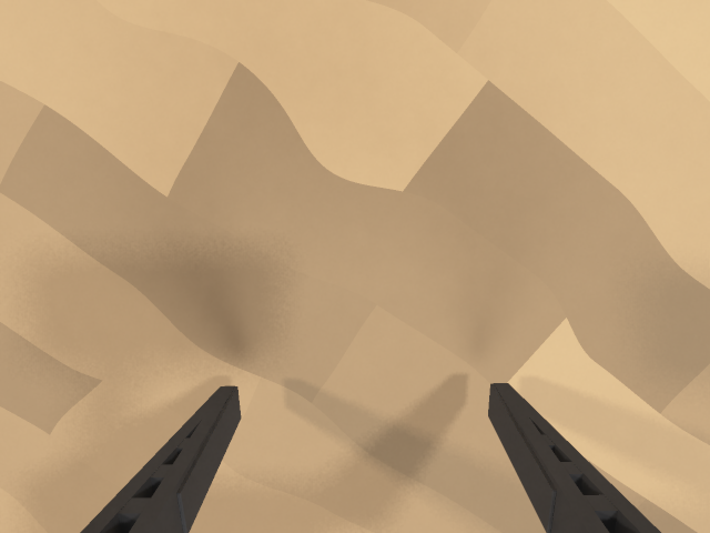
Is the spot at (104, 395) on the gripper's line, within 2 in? No
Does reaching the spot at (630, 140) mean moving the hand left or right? right
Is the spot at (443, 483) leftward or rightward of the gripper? right
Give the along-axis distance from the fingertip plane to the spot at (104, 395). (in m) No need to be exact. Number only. 0.02
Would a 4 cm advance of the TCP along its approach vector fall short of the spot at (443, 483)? No
